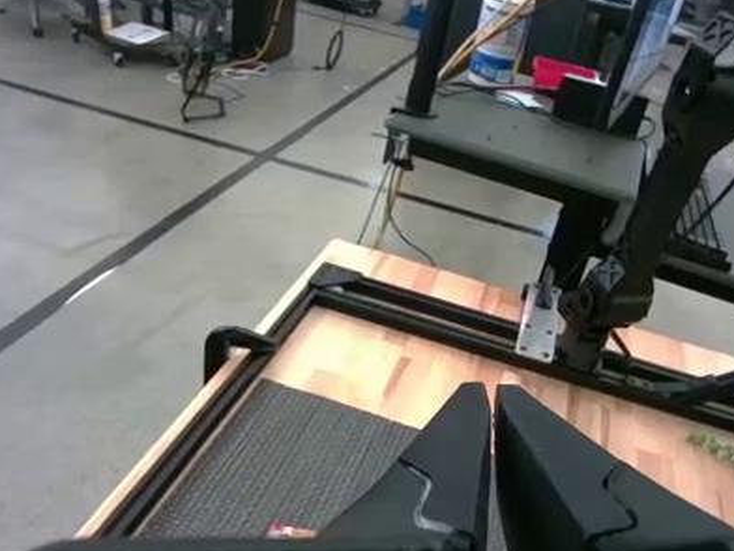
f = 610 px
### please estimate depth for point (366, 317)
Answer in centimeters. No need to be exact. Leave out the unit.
83

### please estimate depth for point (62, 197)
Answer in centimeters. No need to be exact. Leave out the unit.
269

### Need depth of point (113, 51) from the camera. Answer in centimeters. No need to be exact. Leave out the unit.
421

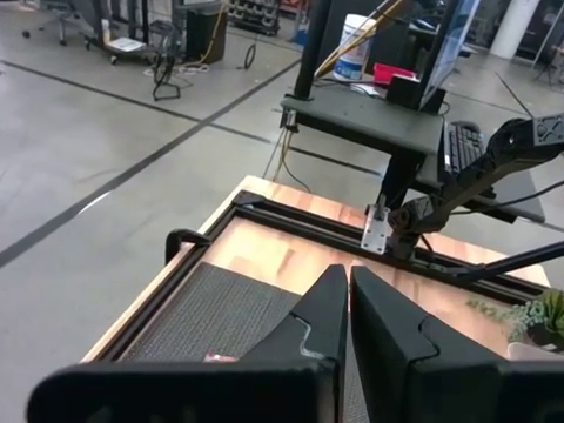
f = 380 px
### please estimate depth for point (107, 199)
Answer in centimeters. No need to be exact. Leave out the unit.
221

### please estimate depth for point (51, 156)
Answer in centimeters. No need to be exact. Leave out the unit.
248

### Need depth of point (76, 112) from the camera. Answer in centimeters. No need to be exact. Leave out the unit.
304

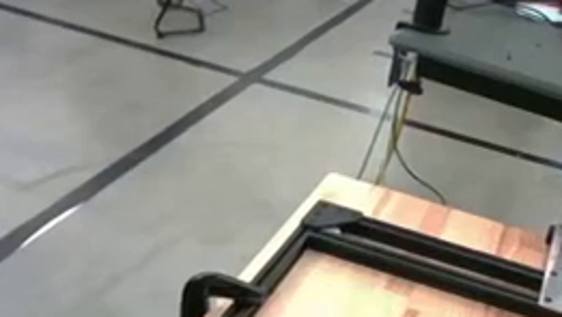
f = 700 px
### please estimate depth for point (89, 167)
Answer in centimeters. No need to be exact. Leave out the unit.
260

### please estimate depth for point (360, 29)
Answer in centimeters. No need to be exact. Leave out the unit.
405

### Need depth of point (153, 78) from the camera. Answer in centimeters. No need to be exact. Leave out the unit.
326

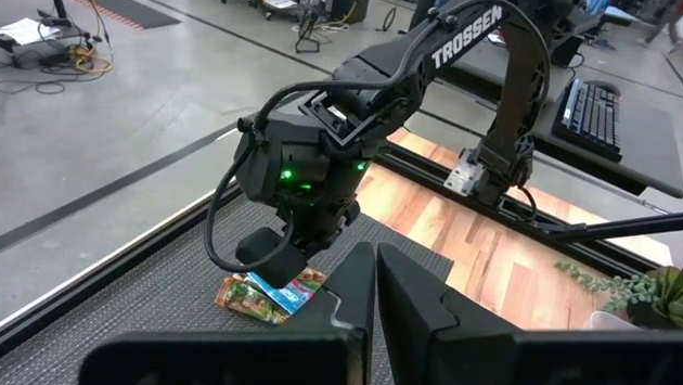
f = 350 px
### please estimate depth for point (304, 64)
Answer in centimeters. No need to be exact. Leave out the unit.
328

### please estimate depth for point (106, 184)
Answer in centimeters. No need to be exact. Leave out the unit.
174

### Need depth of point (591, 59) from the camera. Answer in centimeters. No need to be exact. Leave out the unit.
410

